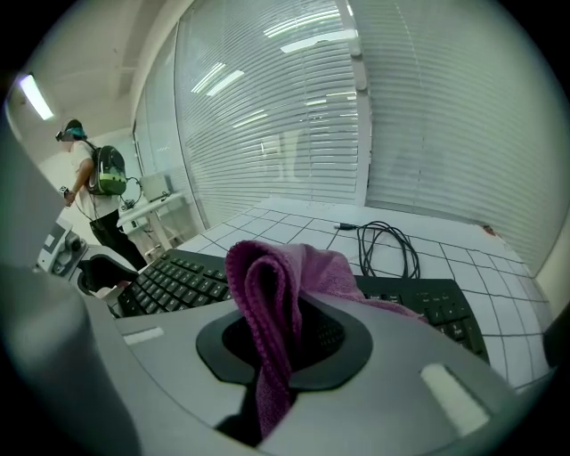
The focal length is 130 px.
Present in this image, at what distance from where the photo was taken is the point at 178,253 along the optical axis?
0.196 metres

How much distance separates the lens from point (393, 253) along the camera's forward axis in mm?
178

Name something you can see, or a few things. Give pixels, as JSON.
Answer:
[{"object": "folded purple cloth", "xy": [268, 286]}]

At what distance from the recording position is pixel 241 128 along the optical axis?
1.545ft

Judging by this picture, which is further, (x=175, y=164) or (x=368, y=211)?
(x=175, y=164)

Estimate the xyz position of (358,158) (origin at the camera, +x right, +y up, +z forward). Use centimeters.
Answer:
(19.7, 18.3, 32.0)

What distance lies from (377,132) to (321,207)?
0.859ft

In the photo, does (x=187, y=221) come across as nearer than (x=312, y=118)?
No

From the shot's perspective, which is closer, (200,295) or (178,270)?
(200,295)

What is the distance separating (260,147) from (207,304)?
52.5 cm

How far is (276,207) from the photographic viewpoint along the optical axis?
403 millimetres

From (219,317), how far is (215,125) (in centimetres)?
78.2

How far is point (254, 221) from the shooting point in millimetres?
337

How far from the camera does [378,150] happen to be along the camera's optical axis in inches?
11.67

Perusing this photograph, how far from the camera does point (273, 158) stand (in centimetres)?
47.1

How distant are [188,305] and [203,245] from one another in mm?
167

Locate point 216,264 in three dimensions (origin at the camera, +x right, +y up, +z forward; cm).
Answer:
(-9.4, -5.3, 16.6)

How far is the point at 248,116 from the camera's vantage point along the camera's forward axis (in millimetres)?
430
